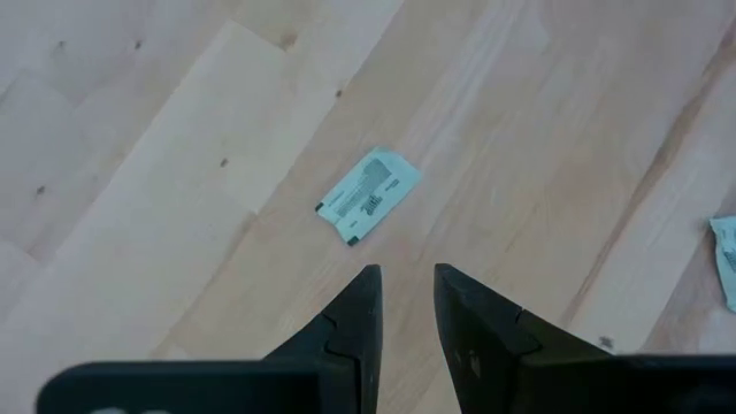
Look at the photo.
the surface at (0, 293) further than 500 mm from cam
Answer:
no
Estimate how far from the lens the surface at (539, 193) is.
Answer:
223 mm
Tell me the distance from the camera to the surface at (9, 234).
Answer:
225 mm
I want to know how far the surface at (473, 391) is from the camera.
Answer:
78 mm
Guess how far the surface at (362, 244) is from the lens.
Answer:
221 mm
